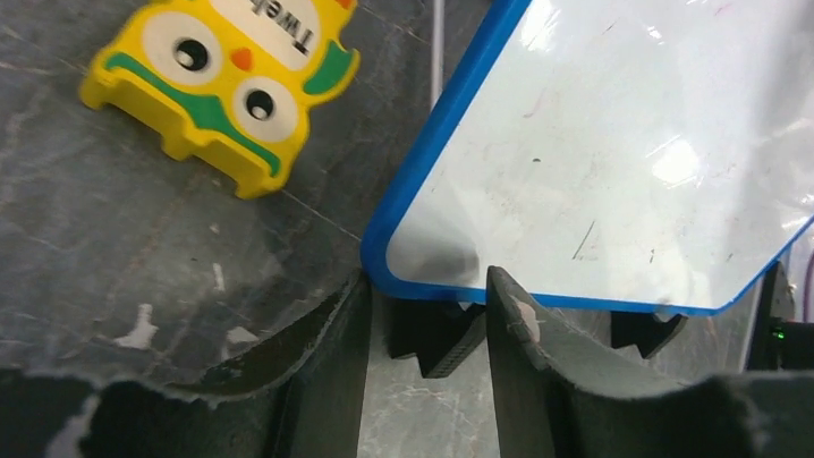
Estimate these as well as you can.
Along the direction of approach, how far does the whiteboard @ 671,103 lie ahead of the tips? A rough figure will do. approx. 5 centimetres
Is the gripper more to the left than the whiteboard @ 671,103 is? yes
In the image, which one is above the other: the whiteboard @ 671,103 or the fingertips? the whiteboard @ 671,103
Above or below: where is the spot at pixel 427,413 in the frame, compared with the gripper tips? below
